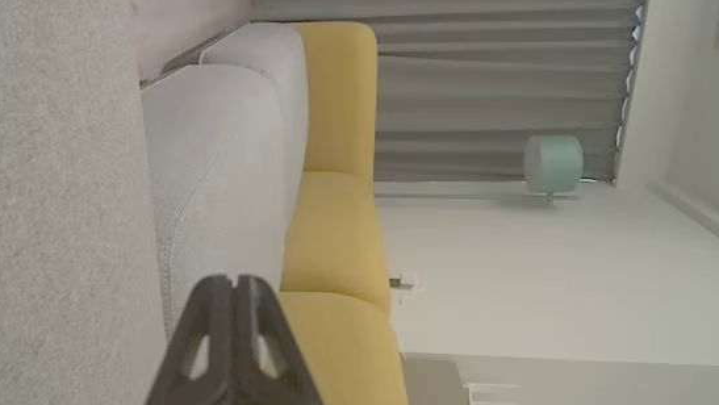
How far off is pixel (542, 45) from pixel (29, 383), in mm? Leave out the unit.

3816

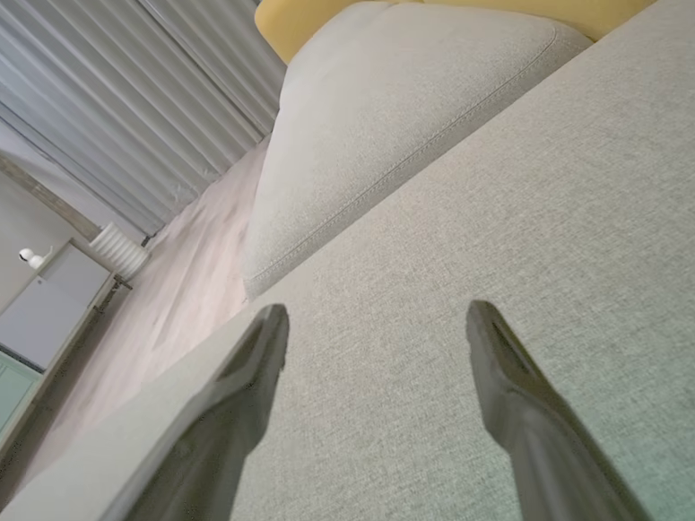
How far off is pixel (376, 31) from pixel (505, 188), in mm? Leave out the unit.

1007

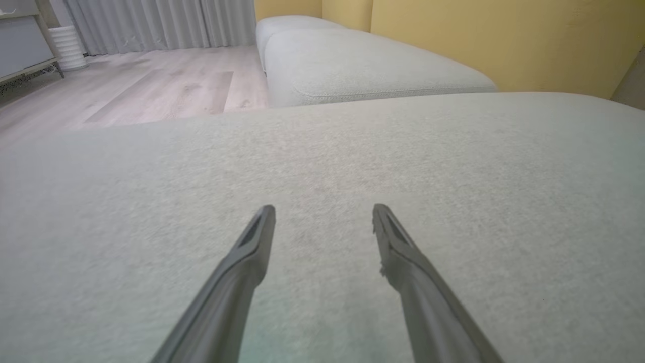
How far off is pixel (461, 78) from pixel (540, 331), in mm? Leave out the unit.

640

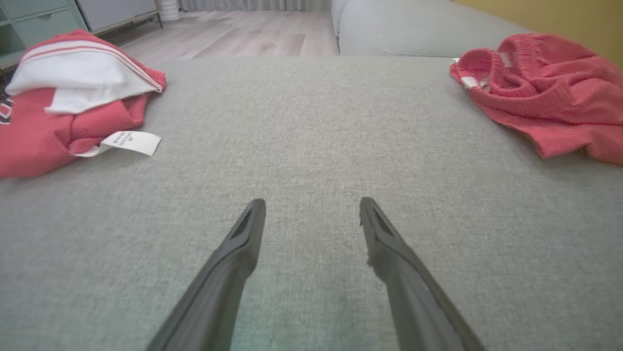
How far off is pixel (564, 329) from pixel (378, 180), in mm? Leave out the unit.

118

